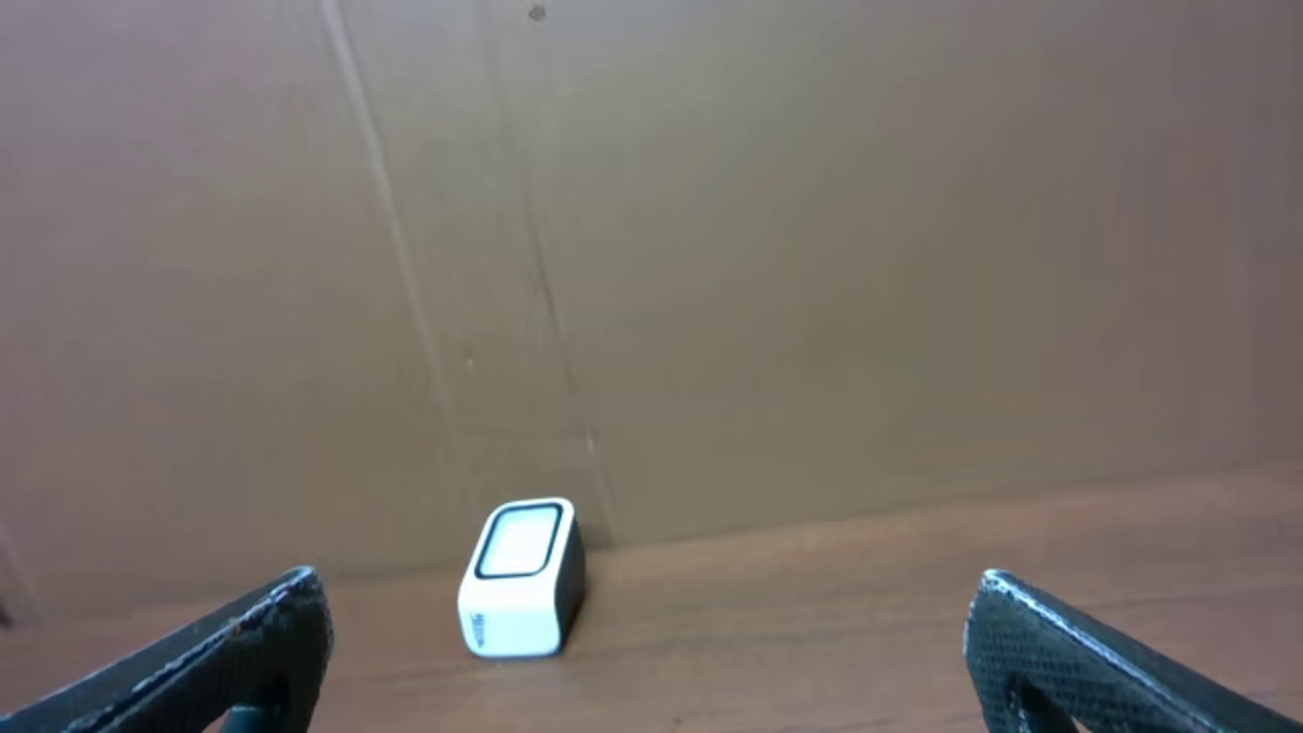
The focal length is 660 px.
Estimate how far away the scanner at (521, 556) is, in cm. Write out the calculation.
Real size ~ 13.9 cm
Edge pixels: (521, 501), (521, 658)
Apparent size = 658 - 501 = 157 px
Distance from the camera = focal length * real size / apparent size = 660 * 13.9 / 157 = 58.4 cm
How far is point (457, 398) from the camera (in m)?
0.691
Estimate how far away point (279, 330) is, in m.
0.702
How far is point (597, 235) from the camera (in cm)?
62.6
